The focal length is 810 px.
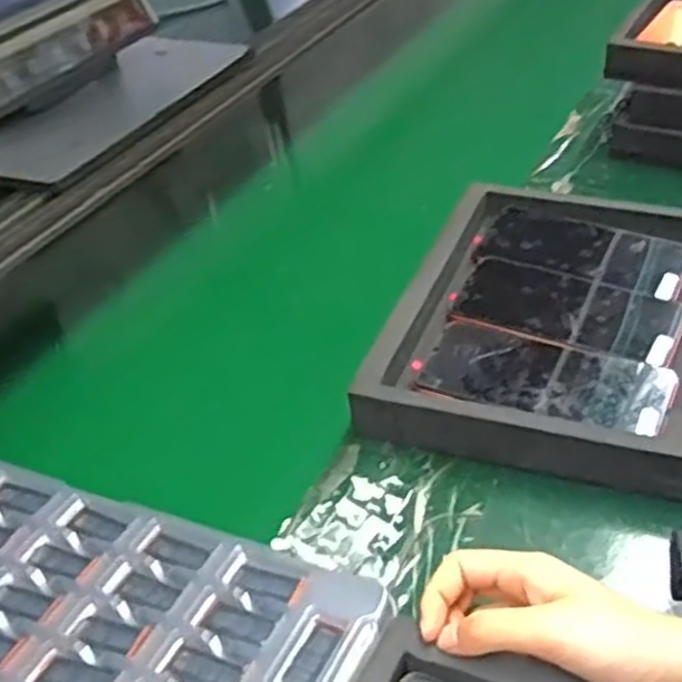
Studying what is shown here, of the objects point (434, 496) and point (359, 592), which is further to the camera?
point (434, 496)

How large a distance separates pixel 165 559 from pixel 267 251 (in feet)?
6.02

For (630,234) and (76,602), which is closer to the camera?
(76,602)

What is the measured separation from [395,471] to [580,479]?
4.76 inches

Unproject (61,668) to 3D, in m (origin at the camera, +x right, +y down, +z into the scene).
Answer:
(-0.134, 0.160, 0.402)

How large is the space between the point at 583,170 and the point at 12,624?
2.147 feet

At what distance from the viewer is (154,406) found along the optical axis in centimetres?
211.4

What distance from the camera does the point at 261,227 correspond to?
2.26m

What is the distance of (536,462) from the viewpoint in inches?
20.09

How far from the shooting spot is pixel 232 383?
2.23 m

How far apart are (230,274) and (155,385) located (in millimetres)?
362

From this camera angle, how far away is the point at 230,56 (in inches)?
48.62

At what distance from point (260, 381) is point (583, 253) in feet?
5.56

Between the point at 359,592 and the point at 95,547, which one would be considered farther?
the point at 95,547

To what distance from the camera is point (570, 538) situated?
0.47 m

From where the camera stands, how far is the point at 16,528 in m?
0.48

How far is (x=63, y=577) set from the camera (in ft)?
1.46

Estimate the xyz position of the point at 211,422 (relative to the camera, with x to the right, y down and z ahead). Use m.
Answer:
(-0.333, 0.223, 2.212)

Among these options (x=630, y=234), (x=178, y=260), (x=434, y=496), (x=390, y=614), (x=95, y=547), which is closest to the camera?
(x=390, y=614)

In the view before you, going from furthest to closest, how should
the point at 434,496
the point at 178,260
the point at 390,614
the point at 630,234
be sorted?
the point at 178,260, the point at 630,234, the point at 434,496, the point at 390,614

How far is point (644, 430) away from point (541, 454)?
2.62 inches

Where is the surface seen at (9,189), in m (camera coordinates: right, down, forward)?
(-0.342, -0.153, 0.945)

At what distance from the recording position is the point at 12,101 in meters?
1.01
